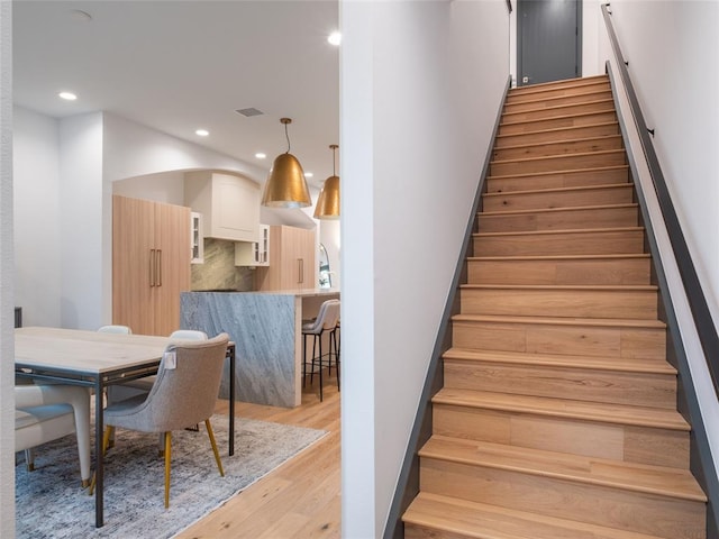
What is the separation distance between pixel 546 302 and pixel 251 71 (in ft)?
9.35

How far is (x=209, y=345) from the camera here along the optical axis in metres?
2.36

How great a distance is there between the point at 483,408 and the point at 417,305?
571 mm

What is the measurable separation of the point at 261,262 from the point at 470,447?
18.2 feet

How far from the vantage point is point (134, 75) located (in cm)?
373

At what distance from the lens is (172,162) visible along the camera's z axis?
5.32m

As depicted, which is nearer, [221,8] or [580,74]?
[221,8]

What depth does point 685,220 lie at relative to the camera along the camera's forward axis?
1943 millimetres

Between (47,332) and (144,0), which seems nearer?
(144,0)

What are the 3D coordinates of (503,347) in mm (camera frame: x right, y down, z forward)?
(786, 425, 2477)

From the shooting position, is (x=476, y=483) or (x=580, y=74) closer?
(x=476, y=483)

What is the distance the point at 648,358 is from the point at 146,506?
8.49ft

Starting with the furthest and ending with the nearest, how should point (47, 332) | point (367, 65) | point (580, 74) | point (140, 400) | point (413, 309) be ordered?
point (580, 74)
point (47, 332)
point (140, 400)
point (413, 309)
point (367, 65)

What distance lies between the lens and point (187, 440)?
10.4 feet

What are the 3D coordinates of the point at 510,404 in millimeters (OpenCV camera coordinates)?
(701, 628, 2109)

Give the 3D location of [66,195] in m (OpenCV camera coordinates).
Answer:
(-3.02, -0.76, 4.70)

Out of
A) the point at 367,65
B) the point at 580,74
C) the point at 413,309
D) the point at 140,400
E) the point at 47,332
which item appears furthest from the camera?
the point at 580,74

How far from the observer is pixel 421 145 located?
216cm

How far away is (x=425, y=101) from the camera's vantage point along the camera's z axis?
2213 millimetres

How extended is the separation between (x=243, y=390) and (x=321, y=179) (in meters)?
4.61

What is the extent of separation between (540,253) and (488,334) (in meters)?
0.87

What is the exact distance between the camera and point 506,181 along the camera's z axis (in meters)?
3.62

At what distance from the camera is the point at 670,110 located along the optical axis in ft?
7.34
